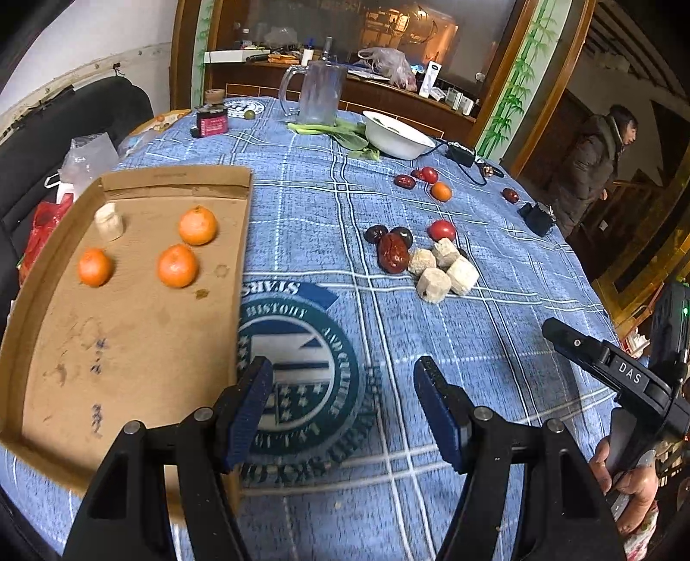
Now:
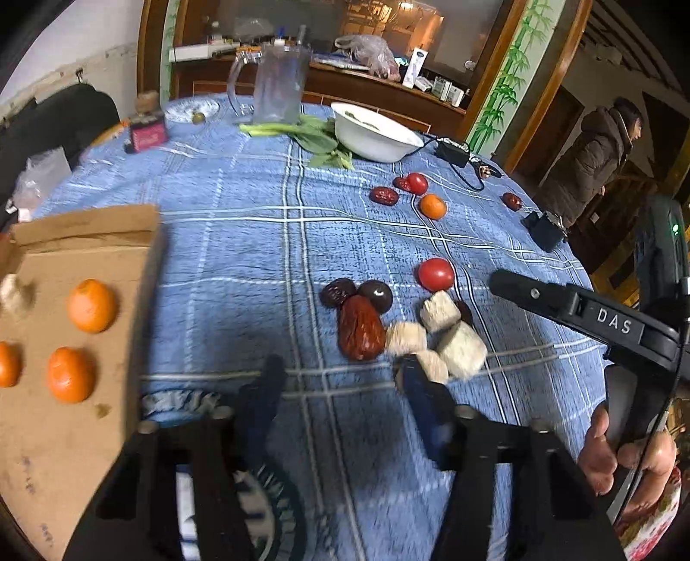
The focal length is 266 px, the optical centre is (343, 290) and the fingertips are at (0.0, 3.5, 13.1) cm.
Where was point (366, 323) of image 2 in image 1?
[397, 246]
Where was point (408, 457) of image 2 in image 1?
[427, 333]
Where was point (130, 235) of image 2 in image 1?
[223, 188]
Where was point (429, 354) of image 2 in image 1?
[438, 270]
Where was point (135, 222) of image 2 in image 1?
[231, 178]
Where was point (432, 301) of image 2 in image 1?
[439, 243]
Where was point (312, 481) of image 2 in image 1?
[363, 342]
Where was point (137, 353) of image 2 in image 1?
[242, 256]
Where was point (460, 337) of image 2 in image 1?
[458, 262]
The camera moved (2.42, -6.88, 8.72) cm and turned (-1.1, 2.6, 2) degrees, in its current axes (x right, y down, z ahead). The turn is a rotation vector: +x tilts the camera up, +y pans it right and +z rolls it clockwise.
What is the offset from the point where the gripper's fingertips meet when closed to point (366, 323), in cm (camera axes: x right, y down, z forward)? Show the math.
Same point in image 1: (397, 246)
Lens distortion: small
Without the rotation = (397, 246) rotated by (1.1, -2.6, -2) degrees = (383, 239)
Disparity in y = 239 - 323 = -84 px
Pixels from centre = 239 - 290 = -51 px
Depth = (focal length * move down - pixels from centre * move ahead) / disparity = (266 * (-6.88) - (-51) * 8.72) / (-84) = (-1830.08 - (-444.72)) / (-84) = -1385.36 / (-84) = 16.5 cm
Right of the camera = (x - centre x) * depth / focal length = (366 - 343) * 16.5 / 266 = 1.4 cm
Down from the camera = (y - centre y) * depth / focal length = (323 - 290) * 16.5 / 266 = 2.0 cm
From the fingertips = (right, down, depth) - fingertips = (1.4, 2.0, 16.5) - (0.0, 3.5, 13.1) = (1.4, -1.5, 3.4) cm
Between the fingers? no
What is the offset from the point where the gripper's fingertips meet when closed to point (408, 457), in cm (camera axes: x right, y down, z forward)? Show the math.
Same point in image 1: (427, 333)
Lens distortion: too large to triangulate
Depth ~ 13.6 cm
Right of the camera ~ 3.9 cm
Down from the camera ~ 10.2 cm
From the fingertips = (right, down, depth) - fingertips = (3.9, 10.2, 13.6) - (0.0, 3.5, 13.1) = (3.9, 6.7, 0.5) cm
Between the fingers? no
